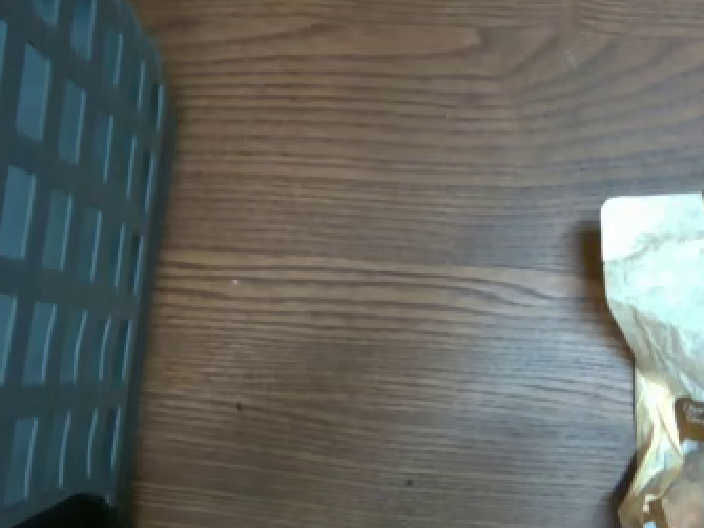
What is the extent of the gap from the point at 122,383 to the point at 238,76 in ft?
0.53

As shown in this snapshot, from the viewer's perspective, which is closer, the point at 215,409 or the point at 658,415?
the point at 658,415

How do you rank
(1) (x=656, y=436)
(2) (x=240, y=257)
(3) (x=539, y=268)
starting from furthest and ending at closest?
(2) (x=240, y=257) > (3) (x=539, y=268) > (1) (x=656, y=436)

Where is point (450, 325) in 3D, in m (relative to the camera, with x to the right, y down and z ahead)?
(0.048, 0.029, 0.324)

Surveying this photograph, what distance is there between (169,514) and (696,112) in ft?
1.06

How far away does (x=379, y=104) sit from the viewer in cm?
34.9

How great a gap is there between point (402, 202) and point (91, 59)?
14.8 cm

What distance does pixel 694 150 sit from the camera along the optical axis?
1.045 feet

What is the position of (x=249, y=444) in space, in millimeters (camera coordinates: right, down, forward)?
(-48, 86, 331)

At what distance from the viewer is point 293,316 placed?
338 millimetres

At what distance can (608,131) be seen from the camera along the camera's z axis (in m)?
0.33

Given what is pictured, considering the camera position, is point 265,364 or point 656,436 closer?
point 656,436

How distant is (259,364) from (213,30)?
0.571 feet

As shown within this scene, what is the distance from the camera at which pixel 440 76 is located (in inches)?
13.65

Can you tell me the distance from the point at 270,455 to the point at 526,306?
141 mm

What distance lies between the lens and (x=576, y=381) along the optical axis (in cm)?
30.9

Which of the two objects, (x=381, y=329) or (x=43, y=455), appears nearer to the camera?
(x=43, y=455)

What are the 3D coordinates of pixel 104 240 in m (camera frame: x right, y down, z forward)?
(-0.093, -0.008, 0.275)

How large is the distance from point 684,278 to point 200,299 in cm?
22.4

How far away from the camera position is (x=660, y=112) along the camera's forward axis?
325 millimetres

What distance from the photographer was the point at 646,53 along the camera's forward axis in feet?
1.09

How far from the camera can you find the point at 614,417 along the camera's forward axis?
0.30 meters

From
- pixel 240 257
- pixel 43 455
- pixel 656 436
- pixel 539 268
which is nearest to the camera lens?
pixel 43 455
